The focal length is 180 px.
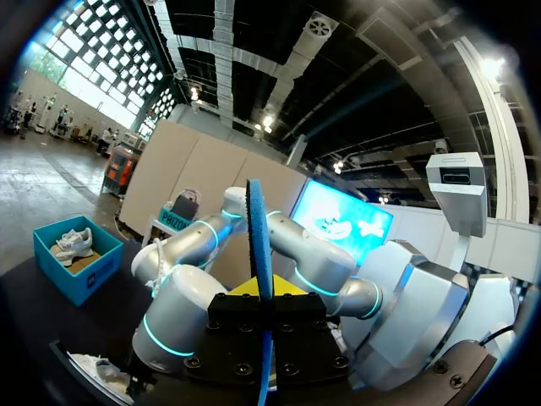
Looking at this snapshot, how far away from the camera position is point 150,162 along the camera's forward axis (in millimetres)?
2139

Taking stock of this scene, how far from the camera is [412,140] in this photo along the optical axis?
12.848 feet

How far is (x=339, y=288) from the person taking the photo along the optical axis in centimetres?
35.5

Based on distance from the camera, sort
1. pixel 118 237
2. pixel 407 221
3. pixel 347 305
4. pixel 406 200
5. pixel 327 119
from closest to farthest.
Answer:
pixel 347 305
pixel 118 237
pixel 407 221
pixel 327 119
pixel 406 200

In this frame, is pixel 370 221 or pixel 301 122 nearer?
pixel 370 221

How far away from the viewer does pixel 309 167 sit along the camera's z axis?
7.814m

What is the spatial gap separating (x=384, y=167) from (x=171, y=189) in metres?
7.012

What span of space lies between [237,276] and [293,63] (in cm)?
489.8

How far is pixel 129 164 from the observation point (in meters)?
3.102

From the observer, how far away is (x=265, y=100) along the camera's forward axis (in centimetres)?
581.5

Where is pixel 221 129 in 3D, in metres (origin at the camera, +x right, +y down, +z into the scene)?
(-2.209, -3.612, 7.607)

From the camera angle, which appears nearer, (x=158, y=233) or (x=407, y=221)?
(x=158, y=233)

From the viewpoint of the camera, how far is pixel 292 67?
3.632 meters

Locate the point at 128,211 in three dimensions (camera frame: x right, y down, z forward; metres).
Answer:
(-2.163, 0.058, 2.116)

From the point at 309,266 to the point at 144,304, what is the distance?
664 mm

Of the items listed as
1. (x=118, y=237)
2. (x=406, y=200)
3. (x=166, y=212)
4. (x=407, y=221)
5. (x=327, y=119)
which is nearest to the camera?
(x=118, y=237)

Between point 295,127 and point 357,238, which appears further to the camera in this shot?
point 295,127

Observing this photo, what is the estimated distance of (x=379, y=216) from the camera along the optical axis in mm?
1585

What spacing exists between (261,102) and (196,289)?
23.527 ft

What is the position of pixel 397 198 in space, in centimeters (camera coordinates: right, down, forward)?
(544.8, -37.6, 616.5)

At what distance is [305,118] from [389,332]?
6.719m

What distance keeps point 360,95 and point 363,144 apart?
2178 millimetres

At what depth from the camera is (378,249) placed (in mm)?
510
